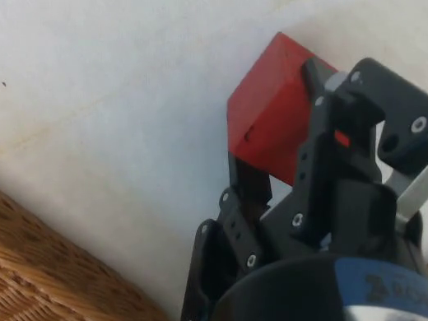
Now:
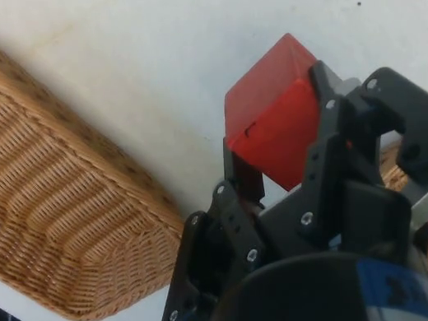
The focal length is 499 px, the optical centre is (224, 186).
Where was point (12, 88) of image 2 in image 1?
out of view
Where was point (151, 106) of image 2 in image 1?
[146, 219]
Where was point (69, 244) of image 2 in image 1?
out of view
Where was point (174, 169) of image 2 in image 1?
[169, 285]
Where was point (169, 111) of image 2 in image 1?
[168, 224]
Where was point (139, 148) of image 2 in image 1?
[127, 263]
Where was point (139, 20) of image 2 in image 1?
[138, 126]
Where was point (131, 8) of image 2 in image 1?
[128, 112]
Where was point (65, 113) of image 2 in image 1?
[34, 229]
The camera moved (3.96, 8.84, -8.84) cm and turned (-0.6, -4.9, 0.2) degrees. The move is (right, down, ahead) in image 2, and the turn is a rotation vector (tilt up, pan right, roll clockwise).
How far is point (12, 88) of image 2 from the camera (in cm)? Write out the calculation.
In image 1: out of view, so can't triangulate
Depth ≈ 36.2 cm
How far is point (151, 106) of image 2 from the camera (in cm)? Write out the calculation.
In image 1: (146, 219)
Lens distortion: small
Without the rotation = (146, 219) rotated by (0.6, 4.9, -0.2) degrees = (189, 214)
Shift in y = 214 - 106 = 108 px
Pixels from centre = 214 - 186 = 28 px
Depth = (focal length · move down - pixels from centre · move ahead) / shift = (499 · 8.84 - 28 · (-8.84)) / 108 = (4411.16 - (-247.52)) / 108 = 4658.68 / 108 = 43.1 cm
